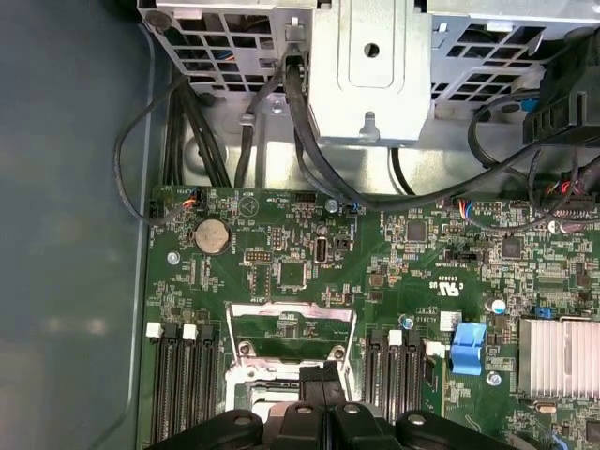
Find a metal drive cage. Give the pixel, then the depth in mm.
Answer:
(370, 66), 147 mm

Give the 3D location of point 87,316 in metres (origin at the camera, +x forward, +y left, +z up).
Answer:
(0.170, 0.097, -0.040)

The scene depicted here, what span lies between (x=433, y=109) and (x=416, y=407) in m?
0.185

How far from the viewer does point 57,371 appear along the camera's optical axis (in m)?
0.150

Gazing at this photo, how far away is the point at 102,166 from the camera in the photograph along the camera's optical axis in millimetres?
178

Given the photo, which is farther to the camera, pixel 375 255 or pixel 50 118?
pixel 375 255

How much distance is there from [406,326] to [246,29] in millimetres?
176

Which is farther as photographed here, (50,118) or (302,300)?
(302,300)

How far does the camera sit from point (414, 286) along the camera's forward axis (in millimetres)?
223

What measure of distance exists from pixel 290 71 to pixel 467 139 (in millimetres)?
117

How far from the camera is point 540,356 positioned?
211mm

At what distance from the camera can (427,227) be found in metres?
0.225

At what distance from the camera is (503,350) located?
8.68 inches

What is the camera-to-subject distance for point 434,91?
223mm

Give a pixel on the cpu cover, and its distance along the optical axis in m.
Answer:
(292,312), 0.223 m

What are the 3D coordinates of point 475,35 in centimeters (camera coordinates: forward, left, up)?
(16.4, -7.9, 8.6)

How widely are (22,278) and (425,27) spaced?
17.8 centimetres

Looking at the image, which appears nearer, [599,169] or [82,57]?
[82,57]

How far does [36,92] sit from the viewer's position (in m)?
0.132
